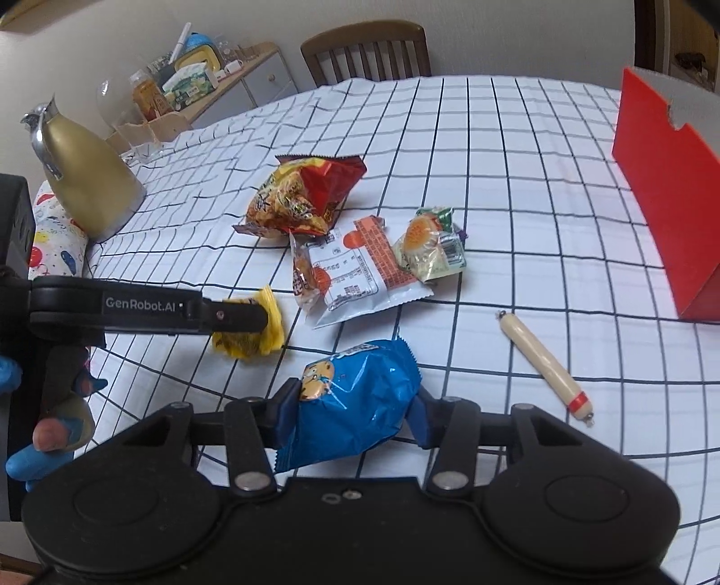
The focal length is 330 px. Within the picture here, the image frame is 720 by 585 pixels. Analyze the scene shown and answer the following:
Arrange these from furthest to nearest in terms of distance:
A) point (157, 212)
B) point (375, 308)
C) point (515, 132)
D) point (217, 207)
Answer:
1. point (157, 212)
2. point (217, 207)
3. point (515, 132)
4. point (375, 308)

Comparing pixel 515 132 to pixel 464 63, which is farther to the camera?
pixel 464 63

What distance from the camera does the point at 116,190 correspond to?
44.3 cm

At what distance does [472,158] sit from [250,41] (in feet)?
3.772

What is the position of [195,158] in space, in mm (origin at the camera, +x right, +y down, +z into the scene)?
(-283, -267, 513)

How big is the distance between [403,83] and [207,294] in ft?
1.433

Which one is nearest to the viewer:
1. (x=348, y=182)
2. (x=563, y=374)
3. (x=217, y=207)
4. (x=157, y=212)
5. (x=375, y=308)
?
(x=563, y=374)

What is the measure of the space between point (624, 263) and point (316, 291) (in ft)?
0.769

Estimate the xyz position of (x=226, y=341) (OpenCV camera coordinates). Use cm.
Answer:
(-9.0, 2.5, 22.4)

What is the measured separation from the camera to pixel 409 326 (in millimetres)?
220

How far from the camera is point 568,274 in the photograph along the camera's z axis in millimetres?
203

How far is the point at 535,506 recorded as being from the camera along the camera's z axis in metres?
0.045

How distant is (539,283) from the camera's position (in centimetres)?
20.7

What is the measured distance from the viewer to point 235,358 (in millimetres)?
246

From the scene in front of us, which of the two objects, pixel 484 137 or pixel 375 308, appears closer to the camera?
pixel 375 308

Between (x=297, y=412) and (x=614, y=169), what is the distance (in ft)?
1.169

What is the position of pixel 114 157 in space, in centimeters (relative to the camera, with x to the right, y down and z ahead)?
(-41.6, -26.0, 43.1)

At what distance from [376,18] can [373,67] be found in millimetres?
191

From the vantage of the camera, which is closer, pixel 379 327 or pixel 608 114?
pixel 379 327

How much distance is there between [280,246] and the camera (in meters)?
0.302

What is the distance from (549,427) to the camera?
7.5 cm

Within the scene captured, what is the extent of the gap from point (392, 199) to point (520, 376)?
0.625 feet

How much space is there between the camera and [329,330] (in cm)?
23.6
